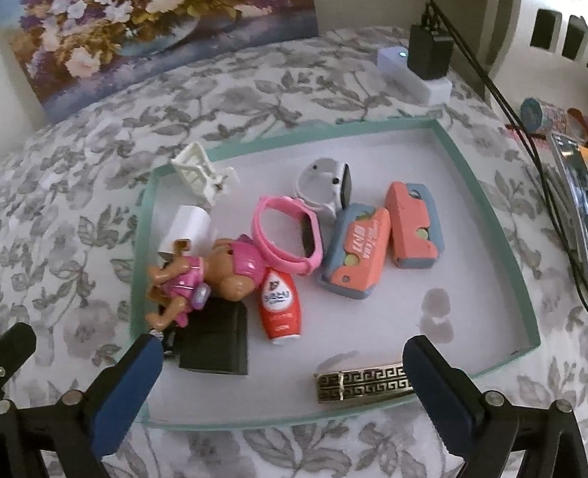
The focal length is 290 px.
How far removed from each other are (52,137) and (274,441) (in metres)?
0.66

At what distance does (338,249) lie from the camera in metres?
0.21

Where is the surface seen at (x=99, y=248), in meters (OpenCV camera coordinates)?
(-0.210, 0.008, 0.264)

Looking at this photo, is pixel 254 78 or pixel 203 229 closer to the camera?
pixel 203 229

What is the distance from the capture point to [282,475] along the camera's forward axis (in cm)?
15.2

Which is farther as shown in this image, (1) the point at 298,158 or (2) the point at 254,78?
(2) the point at 254,78

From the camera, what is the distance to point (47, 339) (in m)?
0.22

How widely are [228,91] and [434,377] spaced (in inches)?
16.14

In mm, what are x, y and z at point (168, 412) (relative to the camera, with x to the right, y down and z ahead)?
(-96, 134, 180)

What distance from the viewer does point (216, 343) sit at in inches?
6.93

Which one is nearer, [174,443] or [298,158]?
[174,443]

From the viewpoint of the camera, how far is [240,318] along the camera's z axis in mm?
188

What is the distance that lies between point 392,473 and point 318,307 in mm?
139

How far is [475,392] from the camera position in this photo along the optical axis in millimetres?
64

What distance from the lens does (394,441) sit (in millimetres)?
157

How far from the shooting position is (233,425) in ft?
0.56

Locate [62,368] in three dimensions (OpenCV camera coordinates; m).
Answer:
(-0.232, 0.128, 0.201)

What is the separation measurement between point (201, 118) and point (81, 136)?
25.8cm

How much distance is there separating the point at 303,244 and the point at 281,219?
4.2cm

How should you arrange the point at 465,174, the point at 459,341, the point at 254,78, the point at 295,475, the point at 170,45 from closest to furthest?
the point at 295,475, the point at 459,341, the point at 465,174, the point at 254,78, the point at 170,45

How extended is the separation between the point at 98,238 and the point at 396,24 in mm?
680

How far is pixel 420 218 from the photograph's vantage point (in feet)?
0.70

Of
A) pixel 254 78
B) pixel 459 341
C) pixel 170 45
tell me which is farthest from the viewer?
pixel 170 45
